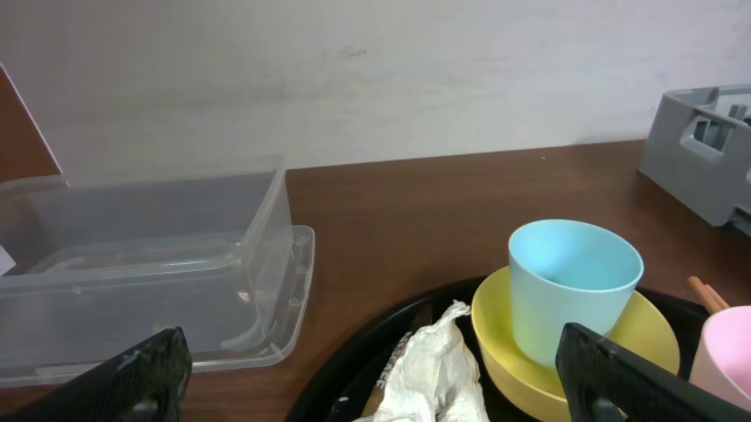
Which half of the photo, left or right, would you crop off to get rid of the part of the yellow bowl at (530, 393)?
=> Right
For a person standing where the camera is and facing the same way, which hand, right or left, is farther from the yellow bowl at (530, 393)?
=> Left
